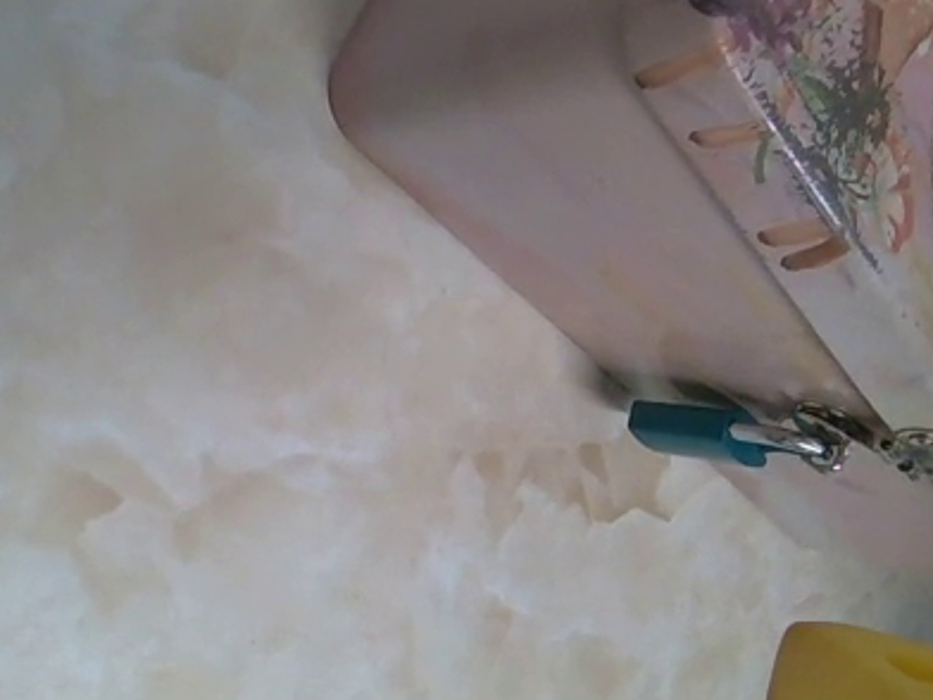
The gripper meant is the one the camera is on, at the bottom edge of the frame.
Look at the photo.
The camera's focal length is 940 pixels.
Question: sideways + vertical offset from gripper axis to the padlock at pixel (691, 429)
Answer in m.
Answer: right 0.077 metres, down 0.045 metres

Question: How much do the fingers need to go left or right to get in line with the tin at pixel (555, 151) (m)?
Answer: right 0.032 metres

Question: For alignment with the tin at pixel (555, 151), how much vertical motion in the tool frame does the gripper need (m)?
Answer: up 0.030 metres

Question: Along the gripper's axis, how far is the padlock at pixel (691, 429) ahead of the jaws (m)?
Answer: 0.115 metres

